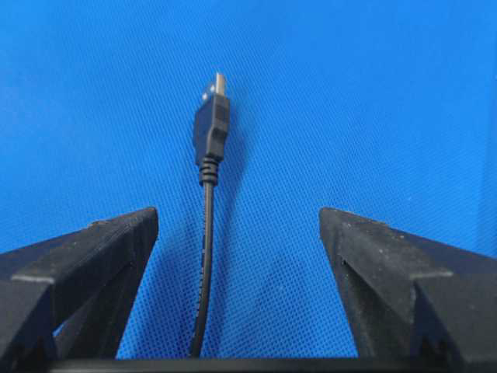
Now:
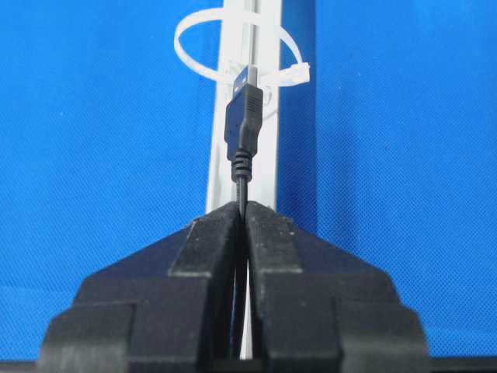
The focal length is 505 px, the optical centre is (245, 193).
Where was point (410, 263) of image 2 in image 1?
out of view
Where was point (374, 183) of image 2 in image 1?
out of view
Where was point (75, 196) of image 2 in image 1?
out of view
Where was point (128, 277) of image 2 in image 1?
on the gripper
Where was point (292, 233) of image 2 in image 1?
on the gripper
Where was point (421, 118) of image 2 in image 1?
out of view
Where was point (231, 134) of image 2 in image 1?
moved
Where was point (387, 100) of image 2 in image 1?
out of view
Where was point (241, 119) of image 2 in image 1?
moved
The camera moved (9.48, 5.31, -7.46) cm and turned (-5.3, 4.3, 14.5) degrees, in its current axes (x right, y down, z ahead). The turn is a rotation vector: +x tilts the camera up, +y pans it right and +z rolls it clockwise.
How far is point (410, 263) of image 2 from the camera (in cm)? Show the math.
Same point in image 1: out of view, so can't triangulate
Depth ≈ 23.2 cm
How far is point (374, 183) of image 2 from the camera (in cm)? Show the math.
Same point in image 1: out of view, so can't triangulate
Depth ≈ 24.8 cm
